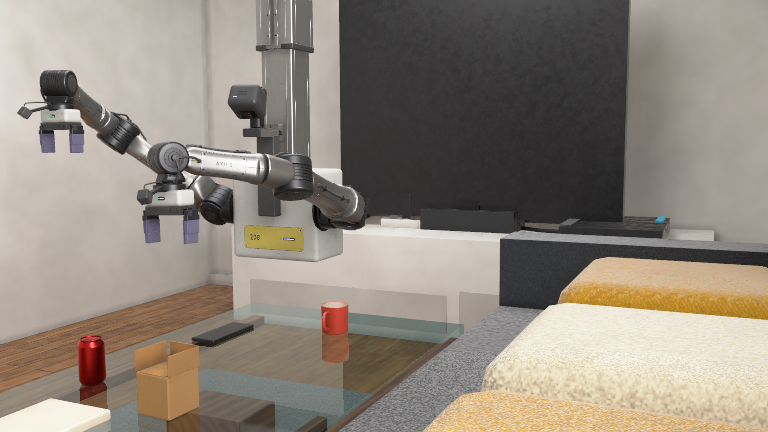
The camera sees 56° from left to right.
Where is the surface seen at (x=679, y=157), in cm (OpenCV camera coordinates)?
(170.9, -33.8, 419.6)

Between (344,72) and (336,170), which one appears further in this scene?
(344,72)

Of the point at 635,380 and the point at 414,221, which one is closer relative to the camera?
the point at 635,380

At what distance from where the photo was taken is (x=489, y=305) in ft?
12.511

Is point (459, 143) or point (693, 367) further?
point (459, 143)

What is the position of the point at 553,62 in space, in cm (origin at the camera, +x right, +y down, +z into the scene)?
(92.4, -83.7, 395.4)

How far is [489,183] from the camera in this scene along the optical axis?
13.677 ft

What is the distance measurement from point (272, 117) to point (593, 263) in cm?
116.2

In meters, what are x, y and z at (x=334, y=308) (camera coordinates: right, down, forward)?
(-0.159, 0.298, 2.334)

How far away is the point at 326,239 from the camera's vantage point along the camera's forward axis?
7.203 feet

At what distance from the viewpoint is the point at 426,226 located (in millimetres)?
4264

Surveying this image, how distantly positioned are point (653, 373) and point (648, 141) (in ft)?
10.620

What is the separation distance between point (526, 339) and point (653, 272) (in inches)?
35.16

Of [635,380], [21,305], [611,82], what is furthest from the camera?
[21,305]

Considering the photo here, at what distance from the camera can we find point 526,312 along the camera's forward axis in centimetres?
276.5

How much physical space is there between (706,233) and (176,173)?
3.342 metres

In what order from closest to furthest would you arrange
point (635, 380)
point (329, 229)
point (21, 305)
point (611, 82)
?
point (635, 380) → point (329, 229) → point (611, 82) → point (21, 305)

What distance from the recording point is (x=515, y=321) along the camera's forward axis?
8.627 feet

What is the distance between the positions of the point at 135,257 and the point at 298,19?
3.203 m

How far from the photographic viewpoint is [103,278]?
464.9 centimetres

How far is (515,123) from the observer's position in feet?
13.362

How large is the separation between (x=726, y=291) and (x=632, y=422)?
106.8cm

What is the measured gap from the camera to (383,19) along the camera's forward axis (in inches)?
170.88
